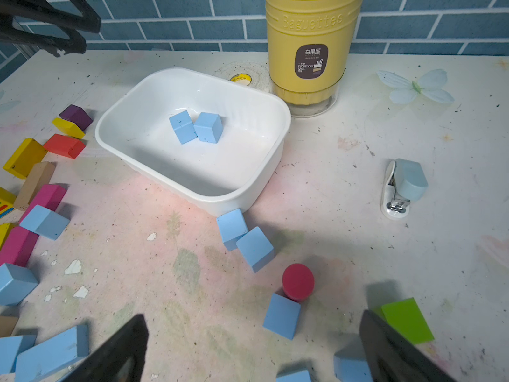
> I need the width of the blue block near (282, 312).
Around 29 millimeters, I'd say.
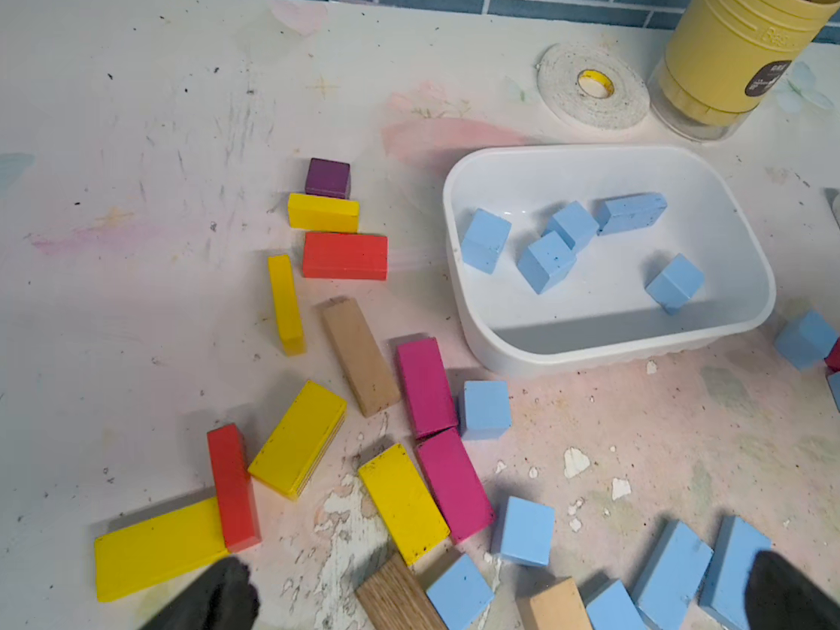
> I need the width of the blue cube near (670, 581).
Around 36 millimeters, I'd say.
